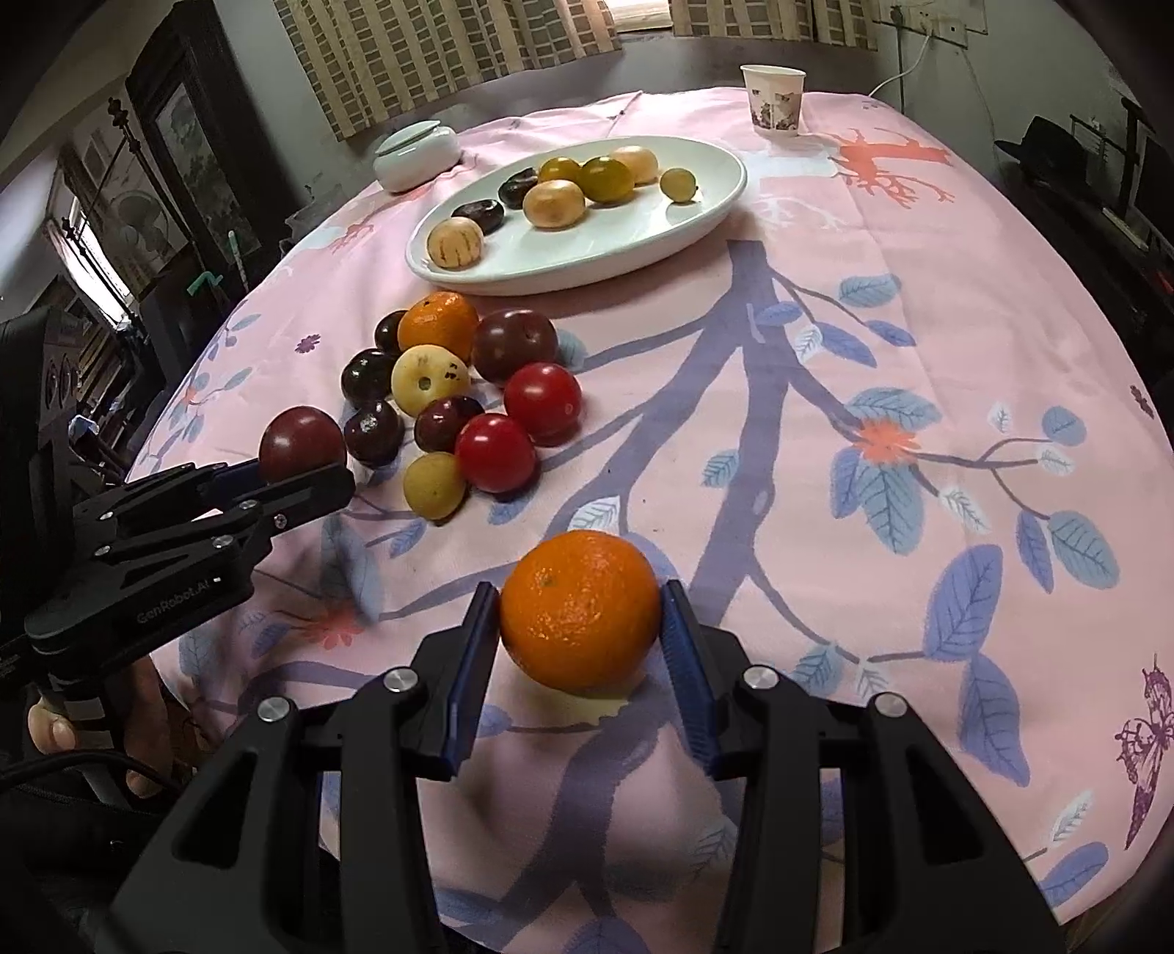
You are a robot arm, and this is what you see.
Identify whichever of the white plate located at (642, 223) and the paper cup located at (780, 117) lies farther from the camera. The paper cup
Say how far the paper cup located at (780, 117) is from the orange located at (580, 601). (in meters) About 0.530 meters
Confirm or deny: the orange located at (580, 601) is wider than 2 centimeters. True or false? True
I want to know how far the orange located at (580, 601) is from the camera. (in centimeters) About 10.4 centimeters
